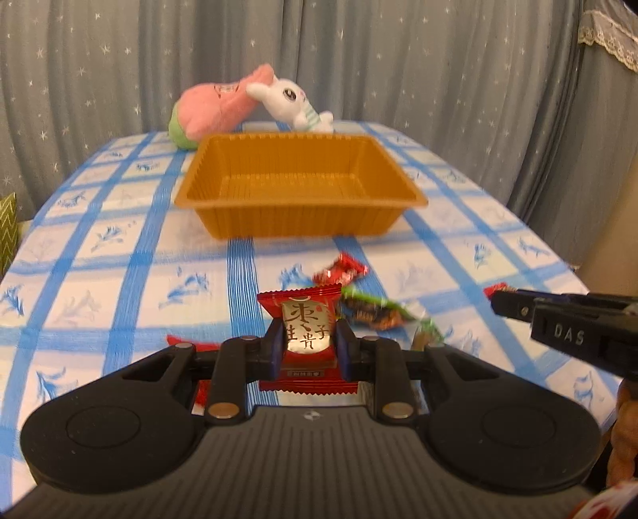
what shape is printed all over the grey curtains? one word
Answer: Stars
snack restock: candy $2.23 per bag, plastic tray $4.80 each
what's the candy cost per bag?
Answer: $2.23 per bag
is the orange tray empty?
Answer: Yes, there's nothing in it.
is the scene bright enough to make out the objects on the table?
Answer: Yes, the lighting is good enough to see them clearly.
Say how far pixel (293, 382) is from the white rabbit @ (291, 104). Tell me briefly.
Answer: Estimated: 517 millimetres.
